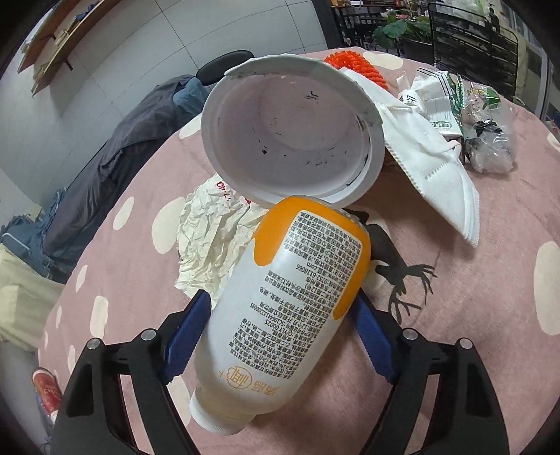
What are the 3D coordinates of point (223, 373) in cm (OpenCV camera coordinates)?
(-2.6, 6.2, 7.9)

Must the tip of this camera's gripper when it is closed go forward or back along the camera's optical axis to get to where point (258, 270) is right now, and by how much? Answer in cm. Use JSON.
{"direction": "back", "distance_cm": 4.4}

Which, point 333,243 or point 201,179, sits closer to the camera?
point 333,243

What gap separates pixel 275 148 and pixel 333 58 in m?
0.17

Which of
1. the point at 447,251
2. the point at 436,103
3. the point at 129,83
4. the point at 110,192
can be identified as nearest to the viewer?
the point at 447,251

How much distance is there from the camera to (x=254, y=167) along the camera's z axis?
12.2 cm

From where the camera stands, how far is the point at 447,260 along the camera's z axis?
10.2cm

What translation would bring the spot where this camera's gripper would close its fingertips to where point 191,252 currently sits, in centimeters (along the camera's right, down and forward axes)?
(-7.0, -2.1, 2.7)

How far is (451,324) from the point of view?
8.4 cm

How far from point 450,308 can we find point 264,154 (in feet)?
0.47

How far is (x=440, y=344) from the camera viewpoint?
2.36 inches

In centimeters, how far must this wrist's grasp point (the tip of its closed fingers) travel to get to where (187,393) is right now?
12.6

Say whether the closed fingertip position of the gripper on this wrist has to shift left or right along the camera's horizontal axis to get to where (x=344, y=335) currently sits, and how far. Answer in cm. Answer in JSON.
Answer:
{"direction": "right", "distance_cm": 3.6}

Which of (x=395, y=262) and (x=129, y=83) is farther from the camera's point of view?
(x=129, y=83)

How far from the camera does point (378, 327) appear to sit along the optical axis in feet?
0.24

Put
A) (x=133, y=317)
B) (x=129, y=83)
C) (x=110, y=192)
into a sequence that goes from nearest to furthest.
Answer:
1. (x=133, y=317)
2. (x=110, y=192)
3. (x=129, y=83)

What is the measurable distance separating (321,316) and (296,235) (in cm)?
3.5

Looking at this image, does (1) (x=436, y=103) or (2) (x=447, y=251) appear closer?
(2) (x=447, y=251)

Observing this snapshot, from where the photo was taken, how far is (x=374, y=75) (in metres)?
0.17

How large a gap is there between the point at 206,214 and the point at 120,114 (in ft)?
4.86

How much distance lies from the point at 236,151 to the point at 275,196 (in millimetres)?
36

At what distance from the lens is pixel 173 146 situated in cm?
30.6

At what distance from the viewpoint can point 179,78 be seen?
29.09 inches

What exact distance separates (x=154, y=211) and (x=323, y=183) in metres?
0.24

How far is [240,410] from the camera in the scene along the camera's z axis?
0.08 metres

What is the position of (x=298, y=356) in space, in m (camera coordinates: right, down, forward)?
(0.007, 0.052, 0.081)

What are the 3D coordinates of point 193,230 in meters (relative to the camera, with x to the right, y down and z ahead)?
(-0.071, -0.004, 0.163)
